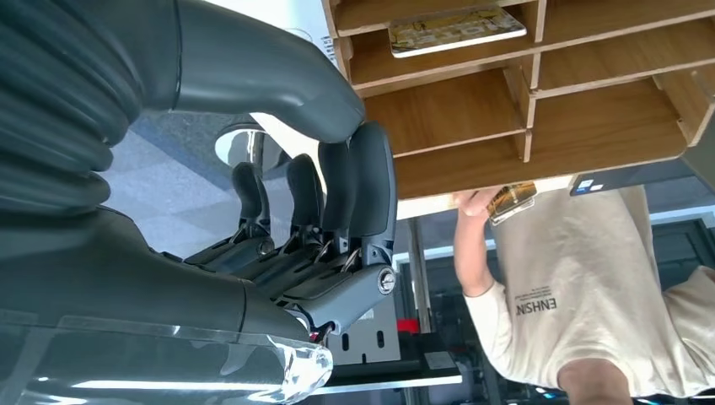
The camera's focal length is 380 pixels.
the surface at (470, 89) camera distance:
23 cm
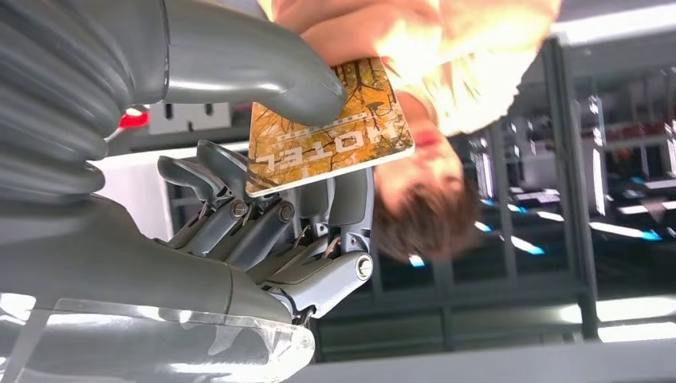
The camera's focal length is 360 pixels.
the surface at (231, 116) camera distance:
90 cm
